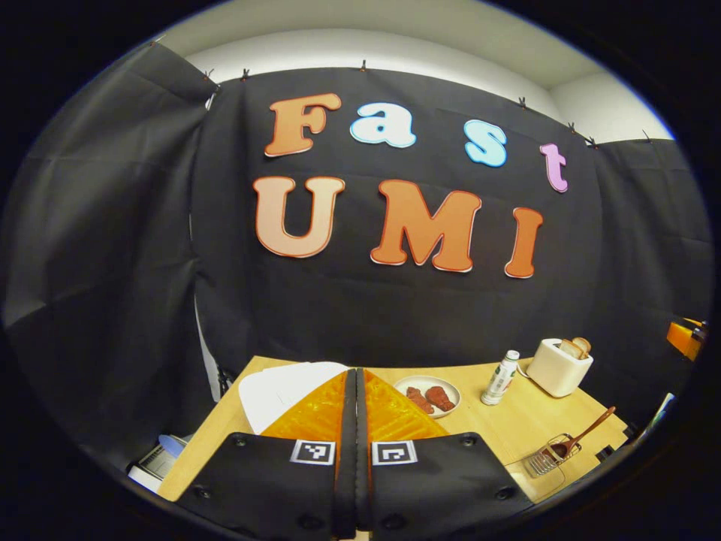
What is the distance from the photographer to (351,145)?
729mm

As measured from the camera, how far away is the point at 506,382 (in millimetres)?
477

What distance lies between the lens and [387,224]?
2.452ft

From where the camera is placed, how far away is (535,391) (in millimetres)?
477

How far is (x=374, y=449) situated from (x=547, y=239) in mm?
962

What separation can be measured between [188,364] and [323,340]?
59.6cm

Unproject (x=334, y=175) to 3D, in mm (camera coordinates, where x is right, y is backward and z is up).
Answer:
(-86, -753, 366)

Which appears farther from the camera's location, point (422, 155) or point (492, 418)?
point (422, 155)

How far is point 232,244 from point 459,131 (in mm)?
983

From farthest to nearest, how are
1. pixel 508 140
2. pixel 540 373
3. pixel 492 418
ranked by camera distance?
pixel 508 140 > pixel 540 373 > pixel 492 418

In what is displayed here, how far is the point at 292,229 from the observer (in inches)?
31.18

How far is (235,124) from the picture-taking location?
73.8 centimetres

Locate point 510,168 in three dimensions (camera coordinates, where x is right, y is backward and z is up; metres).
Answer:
(0.548, -0.678, 0.421)

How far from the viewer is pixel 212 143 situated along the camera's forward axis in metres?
0.729

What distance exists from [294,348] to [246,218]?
1.947ft

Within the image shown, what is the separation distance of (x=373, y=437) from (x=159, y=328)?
0.893 metres

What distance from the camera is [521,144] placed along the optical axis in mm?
657

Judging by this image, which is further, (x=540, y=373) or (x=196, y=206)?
(x=196, y=206)

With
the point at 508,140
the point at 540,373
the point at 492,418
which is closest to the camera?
the point at 492,418

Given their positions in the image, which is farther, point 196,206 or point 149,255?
point 196,206

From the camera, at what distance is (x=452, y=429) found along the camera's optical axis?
403 mm

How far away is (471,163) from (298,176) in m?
0.608

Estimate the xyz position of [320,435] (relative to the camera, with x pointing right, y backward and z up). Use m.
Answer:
(-0.016, -0.075, -0.076)
